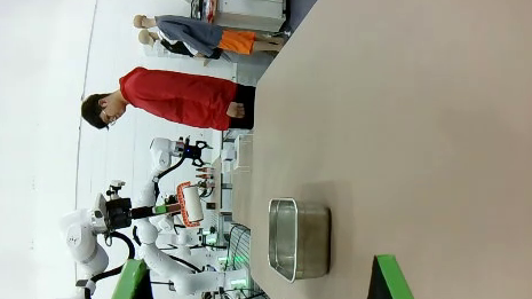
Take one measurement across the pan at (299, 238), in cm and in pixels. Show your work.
Physical span ≈ 11.4 cm
Opposite edges: (299, 201), (299, 280)
Span in pixels = 280 − 201 = 79 px
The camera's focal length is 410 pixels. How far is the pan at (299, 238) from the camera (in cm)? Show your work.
Depth = focal length × physical span ÷ span in pixels = 410 × 11.4 ÷ 79 = 59.2 cm
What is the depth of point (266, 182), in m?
1.064
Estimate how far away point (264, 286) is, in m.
1.023
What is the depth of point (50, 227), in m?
4.128
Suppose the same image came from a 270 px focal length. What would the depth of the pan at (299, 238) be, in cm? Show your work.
Depth = focal length × physical span ÷ span in pixels = 270 × 11.4 ÷ 79 = 39.0 cm
